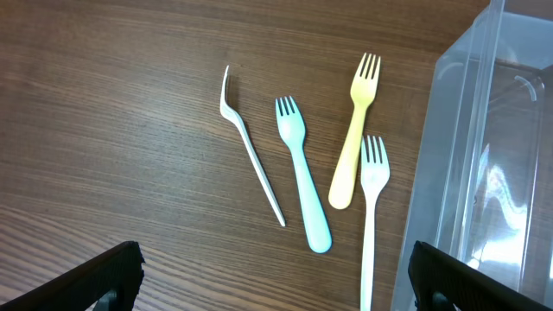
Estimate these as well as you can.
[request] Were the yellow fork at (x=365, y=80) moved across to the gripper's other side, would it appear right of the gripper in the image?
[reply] No
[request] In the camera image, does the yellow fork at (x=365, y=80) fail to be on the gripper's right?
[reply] No
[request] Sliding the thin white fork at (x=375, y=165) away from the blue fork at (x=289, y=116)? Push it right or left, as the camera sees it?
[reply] Right
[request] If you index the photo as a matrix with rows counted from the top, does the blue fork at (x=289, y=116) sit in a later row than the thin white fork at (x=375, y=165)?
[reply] No
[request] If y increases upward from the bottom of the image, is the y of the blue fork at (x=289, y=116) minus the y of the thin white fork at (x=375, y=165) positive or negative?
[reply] Positive
